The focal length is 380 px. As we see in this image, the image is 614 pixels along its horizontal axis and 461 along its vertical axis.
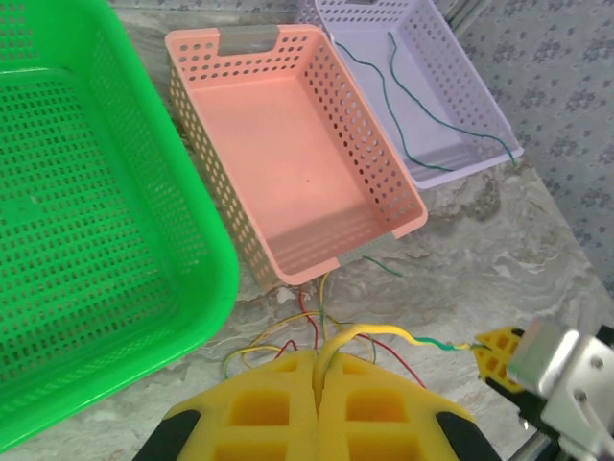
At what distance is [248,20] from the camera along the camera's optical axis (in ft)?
1.85

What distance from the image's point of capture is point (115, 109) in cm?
37.5

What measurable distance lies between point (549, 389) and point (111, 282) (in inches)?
13.89

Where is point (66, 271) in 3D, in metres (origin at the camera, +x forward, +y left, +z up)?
(0.340, 0.224, -0.037)

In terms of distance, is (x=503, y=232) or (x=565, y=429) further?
(x=503, y=232)

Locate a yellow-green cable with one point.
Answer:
[384, 333]

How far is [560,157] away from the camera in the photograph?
2.441 ft

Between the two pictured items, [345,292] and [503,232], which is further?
[503,232]

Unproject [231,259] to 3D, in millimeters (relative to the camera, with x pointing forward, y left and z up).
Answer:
(313, 66, -24)

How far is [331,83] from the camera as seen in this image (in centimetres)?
50.3

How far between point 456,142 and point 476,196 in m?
0.10

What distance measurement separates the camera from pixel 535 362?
20.5cm

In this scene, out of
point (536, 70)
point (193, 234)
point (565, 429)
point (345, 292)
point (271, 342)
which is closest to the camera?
point (565, 429)

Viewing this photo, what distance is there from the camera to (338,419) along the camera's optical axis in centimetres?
6.2

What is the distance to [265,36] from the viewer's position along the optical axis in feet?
1.48

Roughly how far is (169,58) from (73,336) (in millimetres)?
286

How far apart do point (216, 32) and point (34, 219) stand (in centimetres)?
26.8

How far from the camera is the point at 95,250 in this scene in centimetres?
35.6
